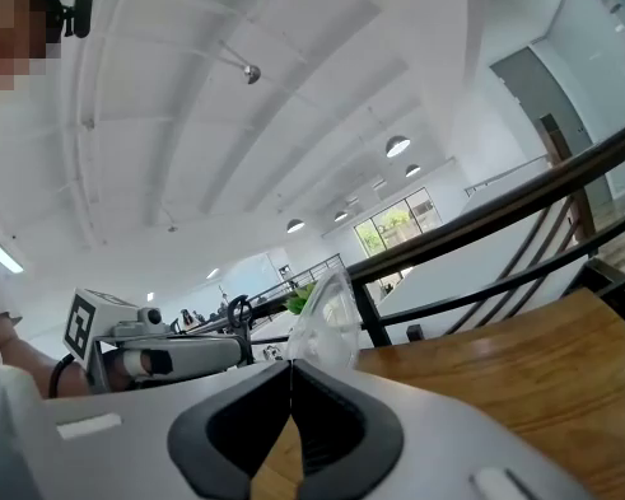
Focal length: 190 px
true distance the spot at (413, 326) to the spot at (353, 213) - 16.7 feet
farther from camera (the spot at (191, 159) vs the spot at (411, 166)) - the spot at (411, 166)
straight-line distance the spot at (121, 185) to the spot at (411, 166) - 24.4 feet
the spot at (413, 326)/the spot at (353, 213) farther from lens - the spot at (353, 213)
true distance the spot at (191, 159) to the spot at (332, 164) - 12.2 feet
nearer item, the spot at (421, 127) vs the spot at (121, 185) - the spot at (121, 185)
viewer distance to the spot at (332, 164) - 17.6 feet
